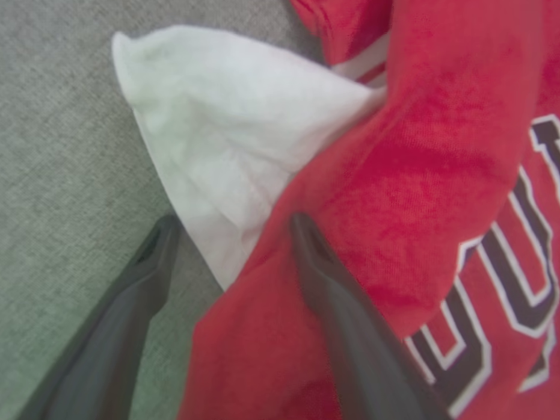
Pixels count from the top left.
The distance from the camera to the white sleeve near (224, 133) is 8.9 cm.
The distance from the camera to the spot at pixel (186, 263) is 9.3 cm.
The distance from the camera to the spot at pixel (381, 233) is 9.4 cm.
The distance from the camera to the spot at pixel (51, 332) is 8.2 cm.
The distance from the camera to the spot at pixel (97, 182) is 8.1 cm.
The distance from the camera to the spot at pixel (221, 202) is 9.2 cm.
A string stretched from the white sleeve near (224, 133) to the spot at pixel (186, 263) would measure 4.3 cm.
